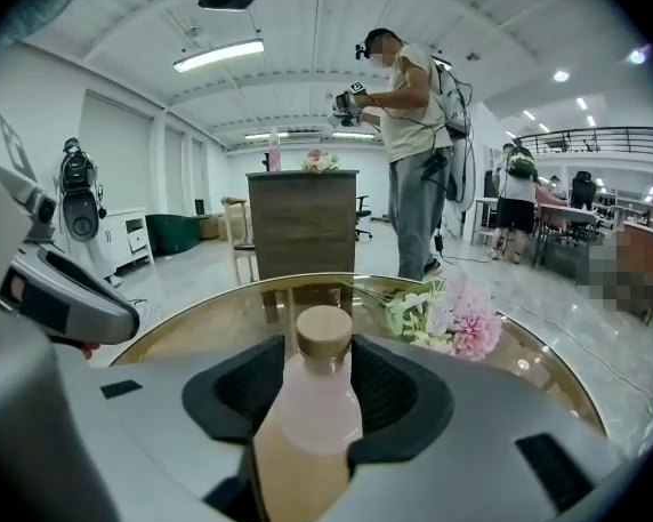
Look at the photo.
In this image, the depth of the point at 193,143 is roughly 3.08 m.
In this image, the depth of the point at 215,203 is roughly 4.10 m.
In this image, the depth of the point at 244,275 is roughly 1.49 m.
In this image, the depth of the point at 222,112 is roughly 2.62 m.
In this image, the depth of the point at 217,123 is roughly 3.06 m.
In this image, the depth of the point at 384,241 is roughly 2.74 m.
